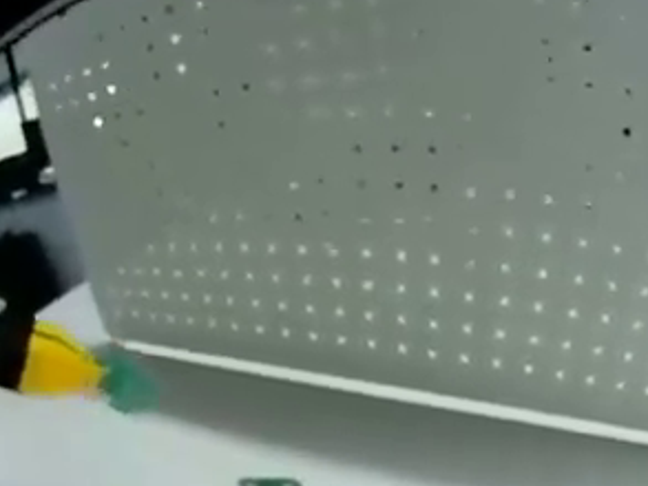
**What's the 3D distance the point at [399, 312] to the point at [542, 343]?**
11.3 cm

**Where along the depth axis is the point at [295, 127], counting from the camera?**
33.0 cm

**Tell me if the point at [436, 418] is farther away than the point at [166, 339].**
no

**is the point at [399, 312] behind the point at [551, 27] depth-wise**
yes

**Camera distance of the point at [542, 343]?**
31.4 cm

